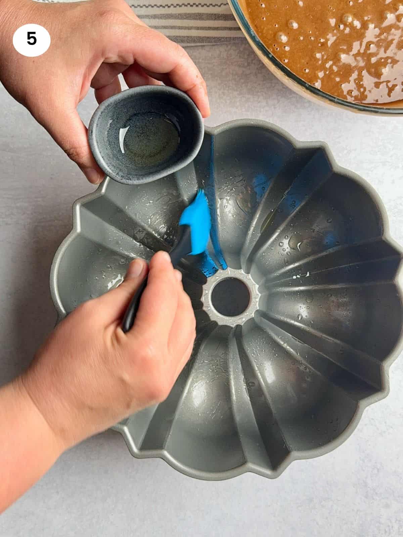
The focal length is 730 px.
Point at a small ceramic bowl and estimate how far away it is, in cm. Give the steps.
Position in the image: (145, 133)
Endpoints: (91, 149), (201, 117)
Size in the image = sqrt((201 - 91)**2 + (149 - 117)**2) = 115 px
Physical size ~ 7.2 cm
Distance = focal length * physical size / size in the image = 730 * 7.2 / 115 = 45.7 cm
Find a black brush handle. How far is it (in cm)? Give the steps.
Position in the image: (174, 259)
Endpoints: (122, 329), (189, 227)
Size in the image = sqrt((189 - 122)**2 + (329 - 227)**2) = 122 px
Physical size ~ 8.3 cm
Distance = focal length * physical size / size in the image = 730 * 8.3 / 122 = 49.7 cm
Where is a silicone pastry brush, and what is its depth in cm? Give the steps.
Position in the image: (182, 247)
Endpoints: (123, 331), (208, 205)
Size in the image = sqrt((208 - 123)**2 + (331 - 205)**2) = 152 px
Physical size ~ 10.5 cm
Distance = focal length * physical size / size in the image = 730 * 10.5 / 152 = 50.4 cm
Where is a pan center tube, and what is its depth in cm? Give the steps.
Position in the image: (230, 297)
Endpoints: (222, 324), (239, 269)
Size in the image = sqrt((239 - 222)**2 + (324 - 269)**2) = 58 px
Physical size ~ 4.3 cm
Distance = focal length * physical size / size in the image = 730 * 4.3 / 58 = 54.1 cm
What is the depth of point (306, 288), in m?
0.536
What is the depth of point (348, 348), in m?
0.507
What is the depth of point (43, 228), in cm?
53.7
